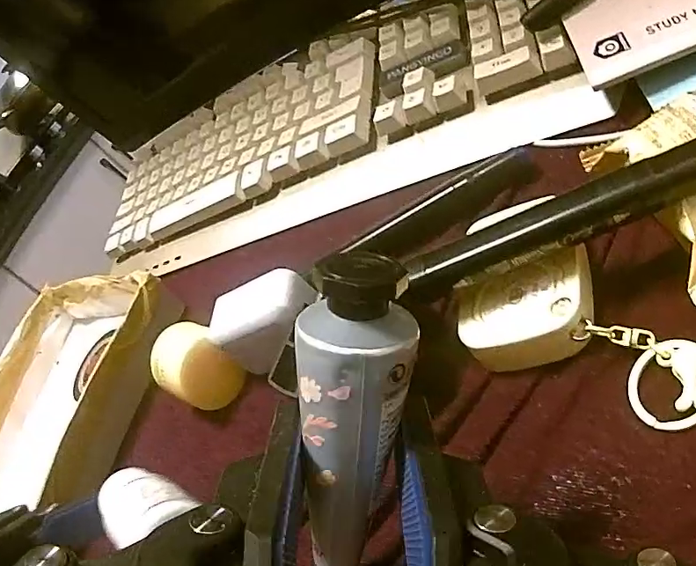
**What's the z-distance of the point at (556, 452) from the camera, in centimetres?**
14.4

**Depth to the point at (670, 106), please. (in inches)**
6.2

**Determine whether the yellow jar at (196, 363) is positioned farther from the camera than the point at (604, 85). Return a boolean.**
true

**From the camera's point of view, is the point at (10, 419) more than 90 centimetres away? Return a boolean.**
false

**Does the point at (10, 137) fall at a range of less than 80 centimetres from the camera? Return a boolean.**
false

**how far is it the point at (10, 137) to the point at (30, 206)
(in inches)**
18.4

